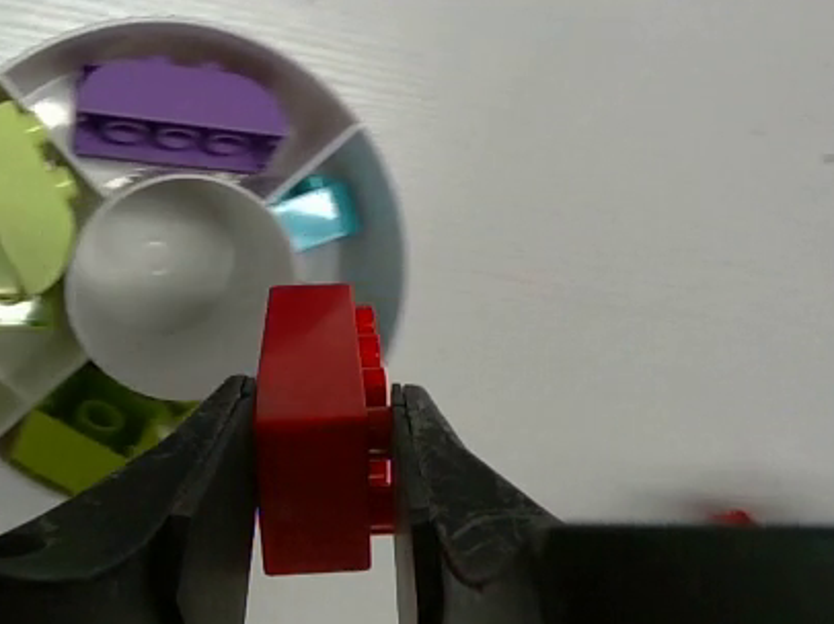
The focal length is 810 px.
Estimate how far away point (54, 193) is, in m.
0.21
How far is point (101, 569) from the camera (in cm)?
6.3
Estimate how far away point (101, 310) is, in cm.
21.3
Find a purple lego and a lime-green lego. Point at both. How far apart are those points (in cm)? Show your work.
Purple lego: at (150, 111), depth ≈ 23.7 cm
Lime-green lego: at (23, 193), depth ≈ 20.6 cm
Gap in the image plane ≈ 3.8 cm
Depth gap = 23.7 - 20.6 = 3.1 cm
Total distance = √(gap in the image plane² + depth gap²) = √(3.8² + 3.1²) = 4.9 cm
